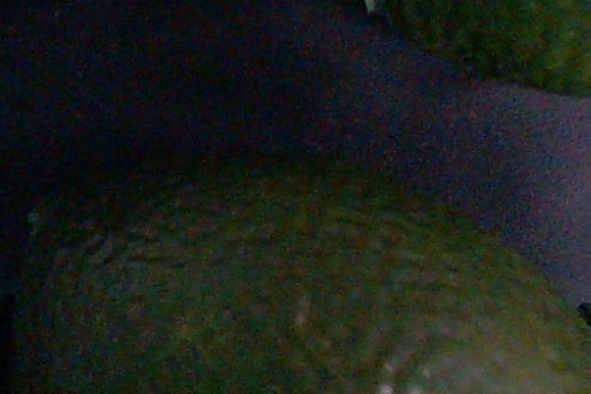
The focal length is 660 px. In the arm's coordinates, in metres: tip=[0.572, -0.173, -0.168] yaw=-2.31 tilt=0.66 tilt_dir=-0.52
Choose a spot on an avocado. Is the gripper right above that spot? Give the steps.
Avocado: at (323, 368)
Where the gripper would land: (292, 324)
Error right in the image ≈ 0.006 m
Error up in the image ≈ 0.000 m
Image right, in the arm's axes = (cos(yaw), sin(yaw)) = (cos(-2.31), sin(-2.31)) = (-0.674, -0.739)
Image up, in the arm's axes = (-sin(yaw), cos(yaw)) = (0.739, -0.674)
Move = error right × image right + error up × image up = 0.006 × (-0.674, -0.739) + 0.000 × (0.739, -0.674) = (-0.004, -0.004) m
Goal = tip + move = (0.572, -0.173) + (-0.004, -0.004) = (0.568, -0.177) m
Distance to move = √((-0.004)² + (-0.004)²) = 0.006 m
Lined up (within 0.02 m)? 0.006 < 0.02, so yes
